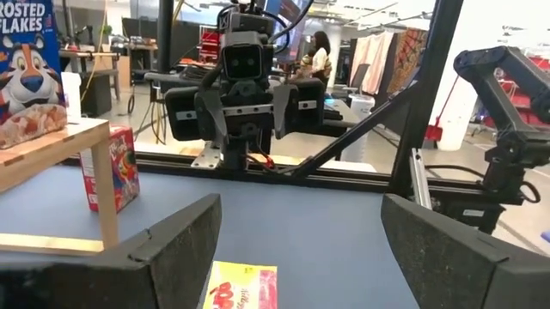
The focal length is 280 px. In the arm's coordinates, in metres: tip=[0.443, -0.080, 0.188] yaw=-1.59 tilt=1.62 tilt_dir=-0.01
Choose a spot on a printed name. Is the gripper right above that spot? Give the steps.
Printed name: at (21, 14)
Going straight down, the gripper lands: below the image
Gap right in the image: about -0.208 m
Gap up in the image: about 0.124 m
Image right, in the arm's axes = (cos(yaw), sin(yaw)) = (cos(-1.59), sin(-1.59)) = (-0.019, -1.000)
Image up, in the arm's axes = (-sin(yaw), cos(yaw)) = (1.000, -0.019)
Move = gap right * image right + gap up * image up = -0.208 * (-0.019, -1.000) + 0.124 * (1.000, -0.019) = (0.128, 0.206) m
Goal = tip + move = (0.443, -0.080) + (0.128, 0.206) = (0.571, 0.126) m
Distance to move = sqrt(0.128^2 + 0.206^2) = 0.243 m
Lined up (within 0.02 m)? 0.243 >= 0.02, so no
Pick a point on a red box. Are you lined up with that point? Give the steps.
Red box: at (121, 142)
Going straight down, the gripper lands: below the image
Gap right in the image: about -0.242 m
Gap up in the image: about 0.310 m
Image right, in the arm's axes = (cos(yaw), sin(yaw)) = (cos(-1.59), sin(-1.59)) = (-0.019, -1.000)
Image up, in the arm's axes = (-sin(yaw), cos(yaw)) = (1.000, -0.019)
Move = gap right * image right + gap up * image up = -0.242 * (-0.019, -1.000) + 0.310 * (1.000, -0.019) = (0.315, 0.236) m
Goal = tip + move = (0.443, -0.080) + (0.315, 0.236) = (0.758, 0.156) m
Distance to move = sqrt(0.315^2 + 0.236^2) = 0.394 m
Lined up (within 0.02 m)? 0.394 >= 0.02, so no
